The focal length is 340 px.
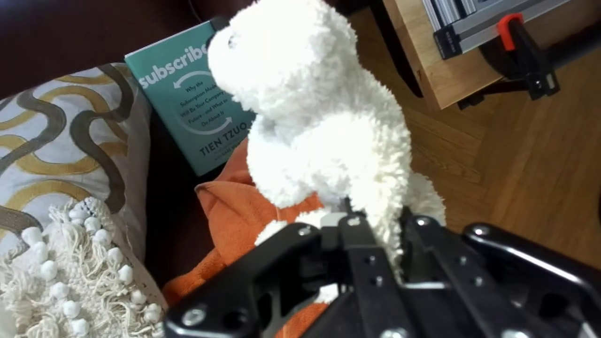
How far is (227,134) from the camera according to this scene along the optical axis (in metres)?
0.65

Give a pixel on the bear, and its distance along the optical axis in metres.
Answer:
(304,94), 0.140 metres

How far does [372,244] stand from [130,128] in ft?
1.73

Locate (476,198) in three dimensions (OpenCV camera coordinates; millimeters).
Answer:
(628, 102, 1250)

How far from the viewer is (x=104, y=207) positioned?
0.33m

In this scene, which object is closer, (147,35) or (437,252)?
(437,252)

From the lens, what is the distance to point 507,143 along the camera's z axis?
1.24 m

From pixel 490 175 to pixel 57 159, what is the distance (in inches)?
50.33

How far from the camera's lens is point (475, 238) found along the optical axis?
0.381 feet

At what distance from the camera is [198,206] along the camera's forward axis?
0.59m

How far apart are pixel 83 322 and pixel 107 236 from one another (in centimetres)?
6.8

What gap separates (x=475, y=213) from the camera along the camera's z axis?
125.6 centimetres

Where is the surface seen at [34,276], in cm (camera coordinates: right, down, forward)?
(-22.1, 8.7, 28.4)

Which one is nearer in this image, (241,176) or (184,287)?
(184,287)

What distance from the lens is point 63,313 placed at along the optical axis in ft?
0.91

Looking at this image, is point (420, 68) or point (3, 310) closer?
point (3, 310)

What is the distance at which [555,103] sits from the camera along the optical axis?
1240mm

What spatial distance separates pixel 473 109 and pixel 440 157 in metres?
0.20
